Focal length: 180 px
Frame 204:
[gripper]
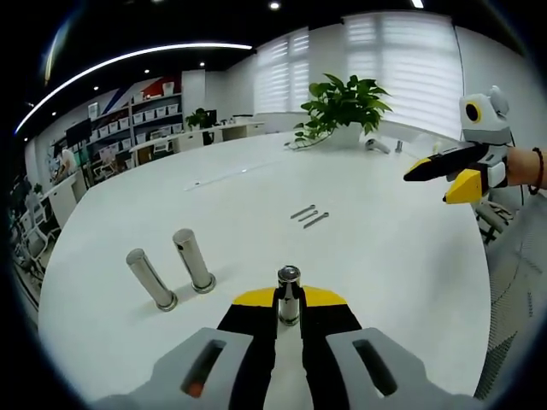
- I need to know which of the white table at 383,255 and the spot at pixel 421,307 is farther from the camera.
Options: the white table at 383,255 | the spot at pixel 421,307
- the white table at 383,255
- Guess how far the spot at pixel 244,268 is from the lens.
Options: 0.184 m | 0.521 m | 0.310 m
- 0.184 m
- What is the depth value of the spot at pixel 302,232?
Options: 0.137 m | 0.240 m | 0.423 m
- 0.240 m
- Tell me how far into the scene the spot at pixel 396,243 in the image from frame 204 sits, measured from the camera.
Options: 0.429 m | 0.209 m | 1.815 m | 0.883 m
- 0.209 m
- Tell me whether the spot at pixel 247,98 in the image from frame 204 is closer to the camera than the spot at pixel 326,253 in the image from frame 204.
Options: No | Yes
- No
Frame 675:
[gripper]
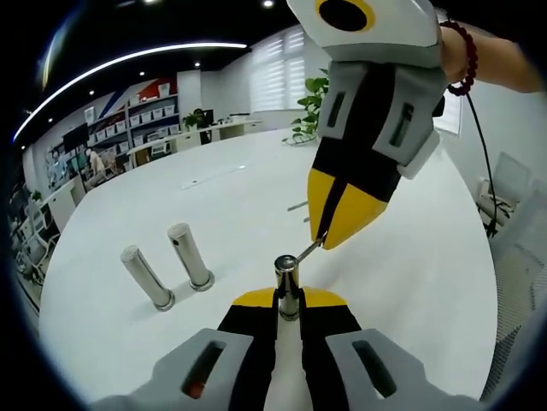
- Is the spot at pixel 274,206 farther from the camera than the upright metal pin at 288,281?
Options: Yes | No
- Yes
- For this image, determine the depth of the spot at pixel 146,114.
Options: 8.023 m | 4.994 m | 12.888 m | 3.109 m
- 3.109 m
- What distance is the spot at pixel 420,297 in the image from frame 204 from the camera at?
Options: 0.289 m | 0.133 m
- 0.133 m
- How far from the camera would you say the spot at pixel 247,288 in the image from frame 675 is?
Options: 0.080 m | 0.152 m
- 0.152 m
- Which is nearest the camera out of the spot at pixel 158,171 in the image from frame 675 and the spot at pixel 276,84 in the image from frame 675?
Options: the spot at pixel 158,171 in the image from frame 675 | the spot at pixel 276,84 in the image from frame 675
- the spot at pixel 158,171 in the image from frame 675
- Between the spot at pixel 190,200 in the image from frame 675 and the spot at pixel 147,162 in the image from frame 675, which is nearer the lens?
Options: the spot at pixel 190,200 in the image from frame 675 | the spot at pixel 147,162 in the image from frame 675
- the spot at pixel 190,200 in the image from frame 675
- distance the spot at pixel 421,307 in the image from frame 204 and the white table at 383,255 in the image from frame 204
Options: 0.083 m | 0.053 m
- 0.083 m
